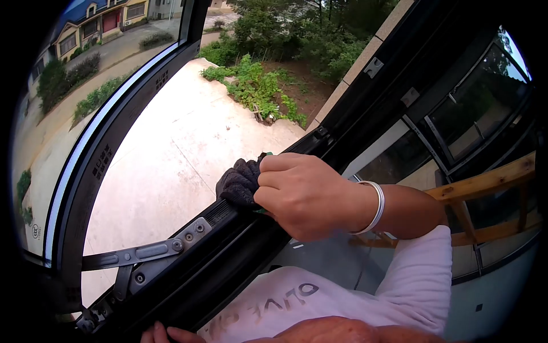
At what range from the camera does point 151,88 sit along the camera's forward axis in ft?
0.687

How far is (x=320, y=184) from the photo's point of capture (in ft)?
0.540

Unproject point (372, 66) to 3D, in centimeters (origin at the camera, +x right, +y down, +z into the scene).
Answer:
(15.0, -17.5, 22.0)

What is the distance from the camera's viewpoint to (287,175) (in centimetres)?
17.1

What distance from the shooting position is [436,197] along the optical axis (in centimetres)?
42.1

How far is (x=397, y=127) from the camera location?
831 mm

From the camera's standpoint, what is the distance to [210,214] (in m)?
0.201

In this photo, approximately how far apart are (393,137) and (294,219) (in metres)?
1.018

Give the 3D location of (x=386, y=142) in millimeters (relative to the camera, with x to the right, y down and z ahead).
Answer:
(647, -186, 923)

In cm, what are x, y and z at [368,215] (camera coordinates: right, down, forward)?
(9.4, 4.6, 16.5)

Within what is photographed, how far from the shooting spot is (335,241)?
183.3 cm

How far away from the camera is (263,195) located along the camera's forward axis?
0.572 feet

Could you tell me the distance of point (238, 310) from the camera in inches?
8.22
